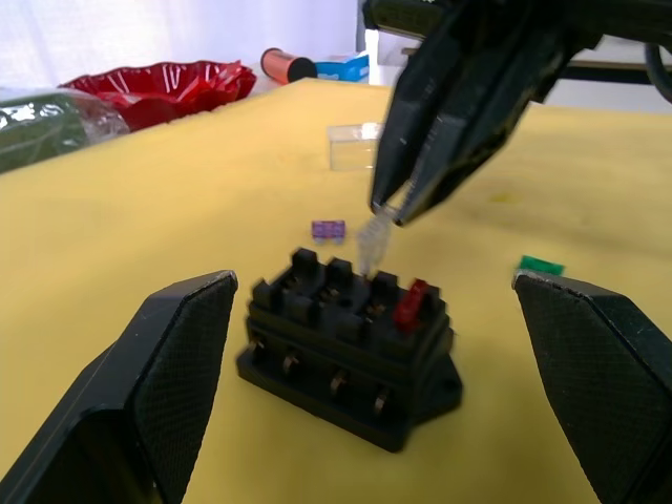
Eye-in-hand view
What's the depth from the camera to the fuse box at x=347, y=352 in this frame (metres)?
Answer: It's roughly 0.130 metres from the lens.
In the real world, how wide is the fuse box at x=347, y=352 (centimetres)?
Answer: Somewhere near 5.3 centimetres.
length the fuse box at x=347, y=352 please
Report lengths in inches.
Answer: My estimate is 3.1 inches.
